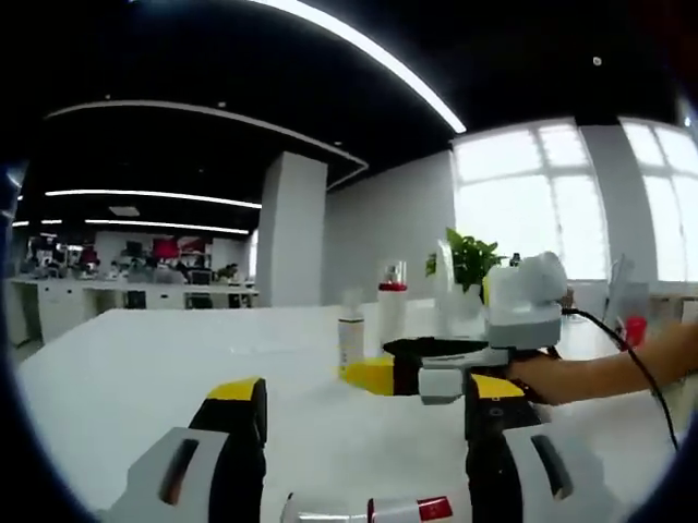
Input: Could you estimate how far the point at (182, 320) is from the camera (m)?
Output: 0.53
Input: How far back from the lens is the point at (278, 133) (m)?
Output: 2.41
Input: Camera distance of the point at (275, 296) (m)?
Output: 2.59
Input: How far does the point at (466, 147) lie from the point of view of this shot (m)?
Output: 2.24
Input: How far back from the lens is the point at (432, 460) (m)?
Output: 0.13
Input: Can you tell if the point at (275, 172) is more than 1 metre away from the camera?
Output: yep
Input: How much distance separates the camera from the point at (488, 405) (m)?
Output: 0.07
